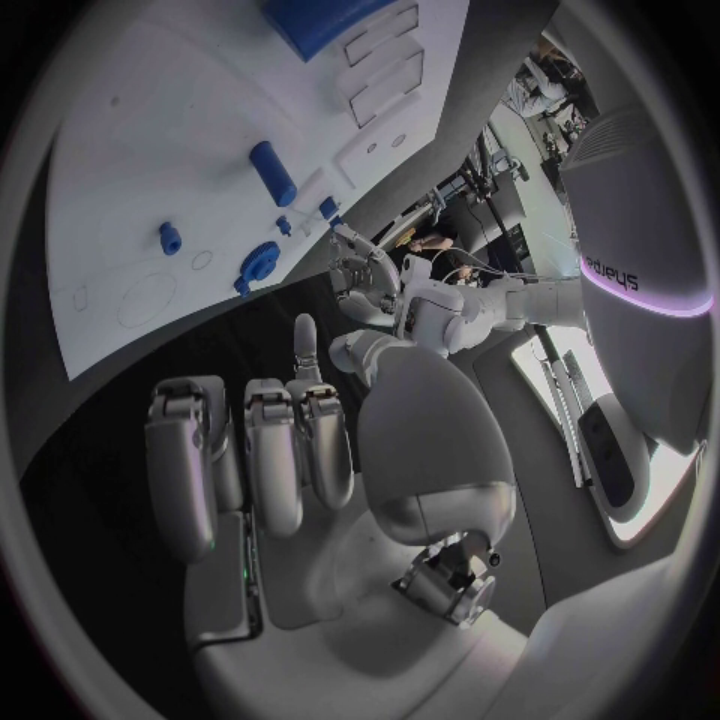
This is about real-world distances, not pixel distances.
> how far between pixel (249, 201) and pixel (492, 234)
174.7 centimeters
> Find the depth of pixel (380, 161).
22.9 centimeters
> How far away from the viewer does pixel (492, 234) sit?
124.5 centimeters
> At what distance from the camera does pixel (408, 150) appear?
24.9 centimeters
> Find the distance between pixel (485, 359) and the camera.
240.9 centimeters
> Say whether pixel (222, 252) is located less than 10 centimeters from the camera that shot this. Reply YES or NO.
NO
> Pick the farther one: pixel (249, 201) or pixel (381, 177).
pixel (381, 177)
